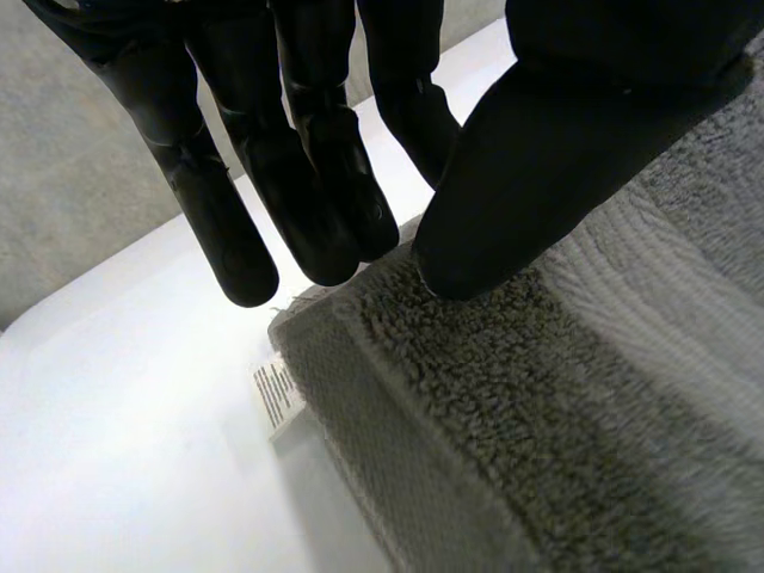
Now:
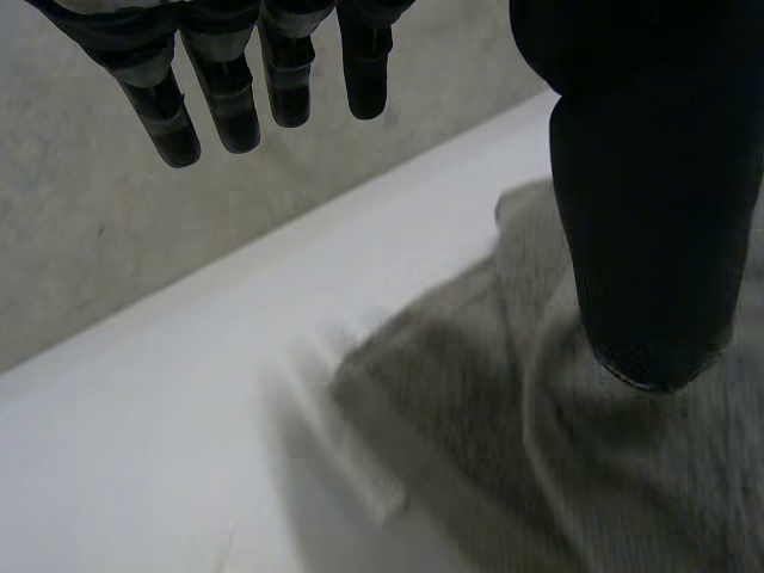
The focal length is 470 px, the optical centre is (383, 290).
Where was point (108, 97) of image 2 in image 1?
out of view
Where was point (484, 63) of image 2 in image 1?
out of view
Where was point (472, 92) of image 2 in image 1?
out of view
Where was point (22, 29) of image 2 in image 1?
out of view
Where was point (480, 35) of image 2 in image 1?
out of view
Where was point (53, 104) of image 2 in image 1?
out of view
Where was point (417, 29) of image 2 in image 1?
out of view
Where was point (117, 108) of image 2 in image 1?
out of view
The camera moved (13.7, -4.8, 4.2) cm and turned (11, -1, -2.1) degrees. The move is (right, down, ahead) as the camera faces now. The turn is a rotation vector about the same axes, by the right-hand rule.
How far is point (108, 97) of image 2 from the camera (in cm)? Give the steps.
Match in image 1: out of view, so can't triangulate
Estimated depth ≈ 54.9 cm
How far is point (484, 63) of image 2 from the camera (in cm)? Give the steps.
Match in image 1: out of view, so can't triangulate
Estimated depth ≈ 73.3 cm
